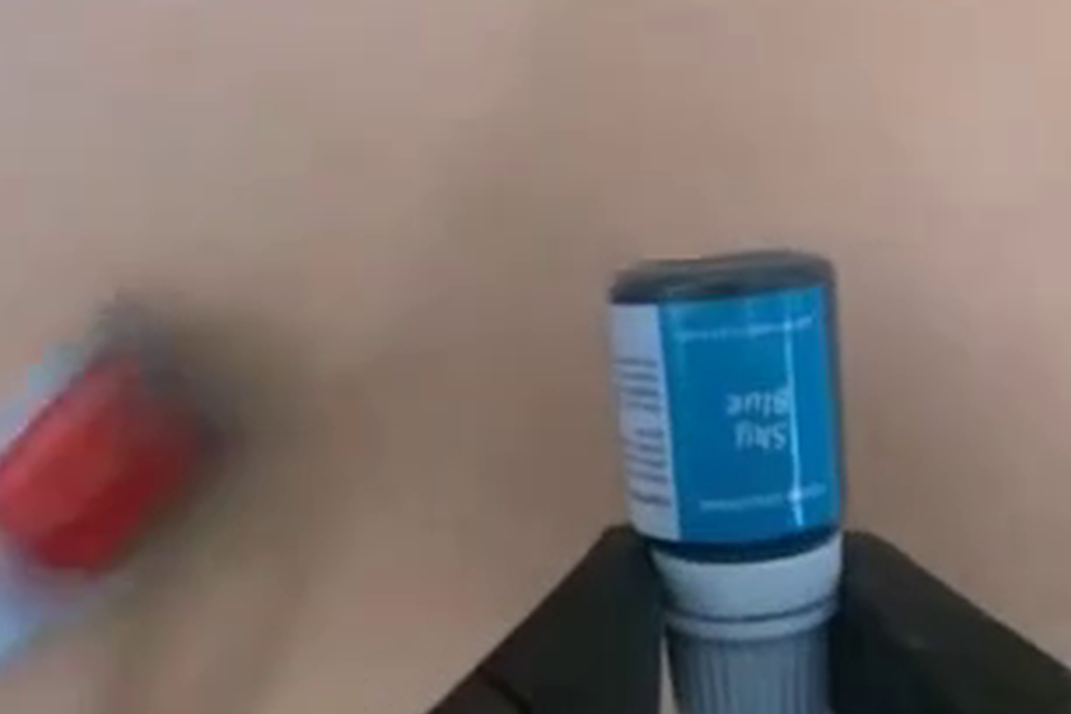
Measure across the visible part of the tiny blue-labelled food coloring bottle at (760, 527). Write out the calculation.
Actual size ≈ 1.7 cm
Edge pixels: (640, 533), (839, 524)
Size in the image = √((839 − 640)² + (533 − 524)²) = 199 px
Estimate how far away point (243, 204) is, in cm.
11.9
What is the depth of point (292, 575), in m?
0.124
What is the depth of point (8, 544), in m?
0.108
